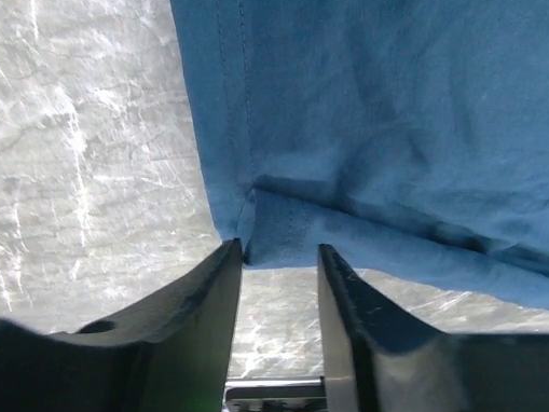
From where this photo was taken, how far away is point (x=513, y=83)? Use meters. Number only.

0.12

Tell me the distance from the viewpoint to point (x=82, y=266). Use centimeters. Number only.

21

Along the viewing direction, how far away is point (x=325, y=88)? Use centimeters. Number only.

12

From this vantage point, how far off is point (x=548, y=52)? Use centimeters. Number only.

11

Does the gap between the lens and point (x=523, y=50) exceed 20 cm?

no

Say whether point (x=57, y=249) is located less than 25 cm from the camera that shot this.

yes

